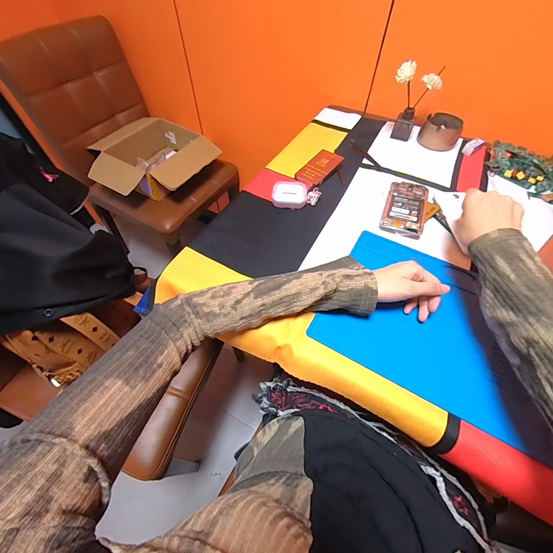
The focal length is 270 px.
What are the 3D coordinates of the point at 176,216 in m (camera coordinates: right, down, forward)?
(-0.359, -0.214, 0.966)

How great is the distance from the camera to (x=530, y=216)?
0.509 m

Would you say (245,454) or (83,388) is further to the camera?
(245,454)

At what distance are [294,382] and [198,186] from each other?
2.727ft

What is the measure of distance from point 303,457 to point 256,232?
35.3 centimetres

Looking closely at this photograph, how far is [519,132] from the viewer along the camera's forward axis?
0.634m

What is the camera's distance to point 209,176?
1.050m

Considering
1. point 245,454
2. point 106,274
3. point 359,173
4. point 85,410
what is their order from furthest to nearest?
point 359,173, point 106,274, point 245,454, point 85,410

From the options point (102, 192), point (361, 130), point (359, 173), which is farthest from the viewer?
point (102, 192)

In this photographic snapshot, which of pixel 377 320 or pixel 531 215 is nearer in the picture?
pixel 377 320

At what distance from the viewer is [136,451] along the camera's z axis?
546mm

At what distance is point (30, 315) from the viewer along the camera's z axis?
42.9 centimetres

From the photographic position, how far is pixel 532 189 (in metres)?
0.555

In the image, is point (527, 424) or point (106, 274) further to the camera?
point (106, 274)

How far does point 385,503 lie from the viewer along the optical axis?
30.4 cm

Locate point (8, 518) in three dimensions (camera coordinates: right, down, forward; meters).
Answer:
(-0.137, 0.124, 0.138)

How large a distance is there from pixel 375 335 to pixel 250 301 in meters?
0.182

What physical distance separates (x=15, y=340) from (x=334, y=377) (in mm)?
533

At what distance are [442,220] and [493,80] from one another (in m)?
0.417

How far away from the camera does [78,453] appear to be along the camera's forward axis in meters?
0.178

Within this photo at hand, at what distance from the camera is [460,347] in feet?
1.158

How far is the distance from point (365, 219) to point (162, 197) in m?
0.775

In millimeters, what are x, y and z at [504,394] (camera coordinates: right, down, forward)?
(270, 140, 318)
